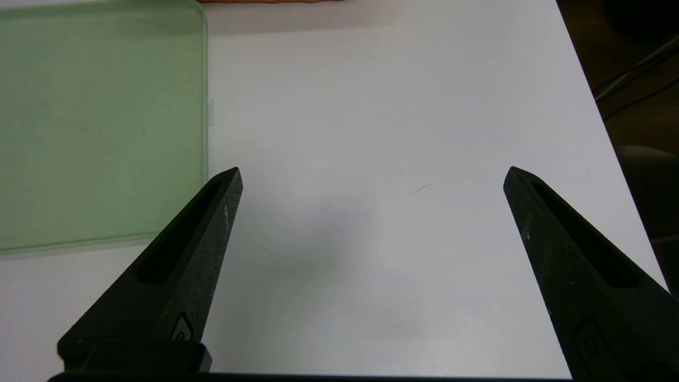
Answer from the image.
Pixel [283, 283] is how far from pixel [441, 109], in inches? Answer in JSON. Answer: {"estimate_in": 9.1}
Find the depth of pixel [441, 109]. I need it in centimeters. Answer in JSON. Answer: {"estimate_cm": 35.3}
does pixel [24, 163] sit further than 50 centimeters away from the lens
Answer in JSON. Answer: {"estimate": false}
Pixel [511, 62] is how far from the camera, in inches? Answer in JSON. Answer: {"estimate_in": 14.7}
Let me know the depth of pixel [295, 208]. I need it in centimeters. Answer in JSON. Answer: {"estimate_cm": 31.7}
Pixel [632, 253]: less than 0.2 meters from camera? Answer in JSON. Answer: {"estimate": false}
